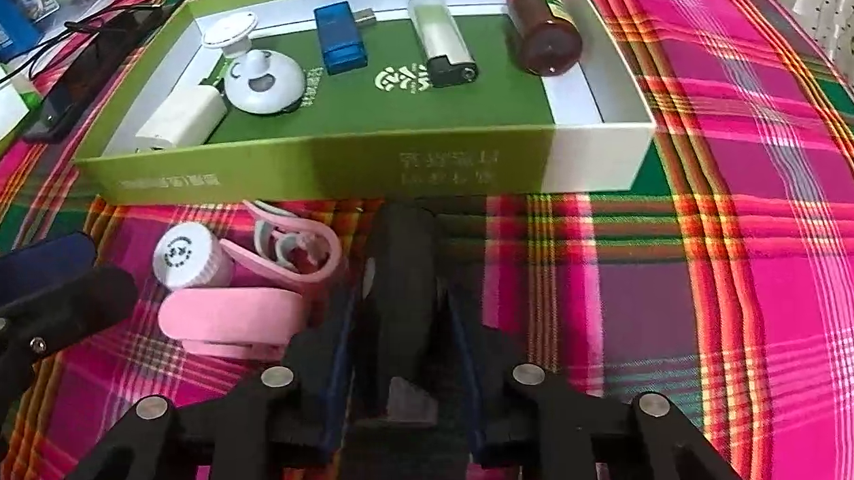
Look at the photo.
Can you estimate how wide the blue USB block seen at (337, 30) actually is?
approx. 0.021 m
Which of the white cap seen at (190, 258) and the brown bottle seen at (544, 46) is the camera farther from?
the brown bottle
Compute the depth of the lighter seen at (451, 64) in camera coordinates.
approx. 0.184 m
